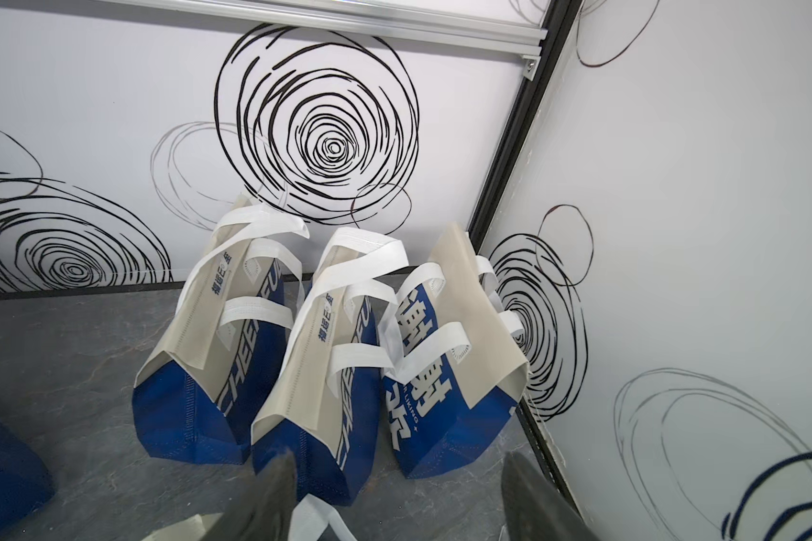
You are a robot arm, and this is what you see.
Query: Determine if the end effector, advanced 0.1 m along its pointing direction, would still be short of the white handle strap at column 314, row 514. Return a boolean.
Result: false
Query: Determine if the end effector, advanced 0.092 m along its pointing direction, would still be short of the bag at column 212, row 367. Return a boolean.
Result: true
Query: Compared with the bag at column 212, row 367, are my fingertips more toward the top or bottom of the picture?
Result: bottom
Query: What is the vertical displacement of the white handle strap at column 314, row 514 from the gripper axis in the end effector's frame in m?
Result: down: 0.151 m
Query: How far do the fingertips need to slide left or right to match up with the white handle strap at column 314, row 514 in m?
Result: left: 0.061 m
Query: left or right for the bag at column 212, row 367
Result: left
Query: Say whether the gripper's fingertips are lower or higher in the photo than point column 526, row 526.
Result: higher
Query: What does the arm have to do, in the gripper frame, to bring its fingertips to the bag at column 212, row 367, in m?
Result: left: 0.166 m / down: 0.098 m / forward: 0.159 m
